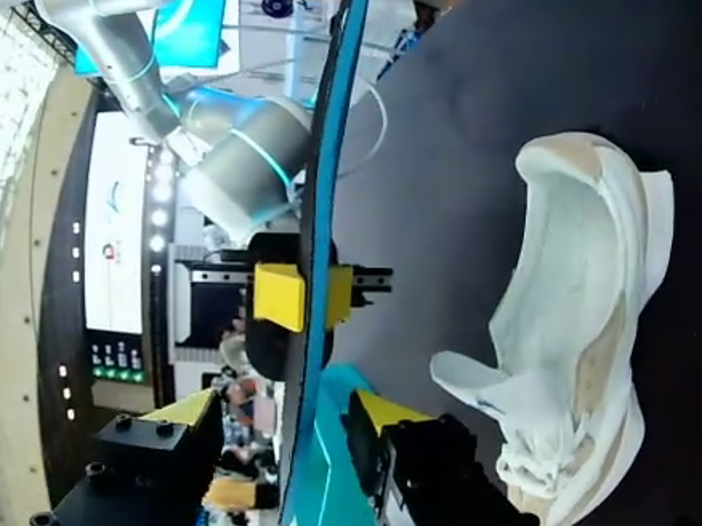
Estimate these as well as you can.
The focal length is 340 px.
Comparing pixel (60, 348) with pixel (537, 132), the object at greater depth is pixel (60, 348).
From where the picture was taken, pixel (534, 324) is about 0.187 m away.
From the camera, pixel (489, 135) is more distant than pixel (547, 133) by 0.085 m.
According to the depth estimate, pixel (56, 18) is 0.212 m from the camera.
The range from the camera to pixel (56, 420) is 3.915 m.
